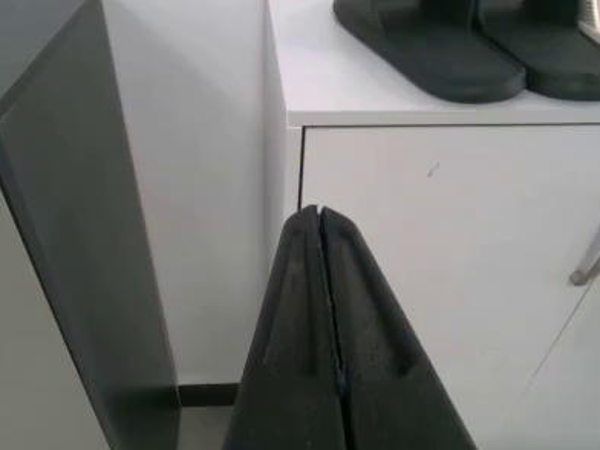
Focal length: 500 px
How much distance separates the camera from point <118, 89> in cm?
54.7

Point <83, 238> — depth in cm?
43.1

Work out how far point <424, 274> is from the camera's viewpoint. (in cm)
38.6

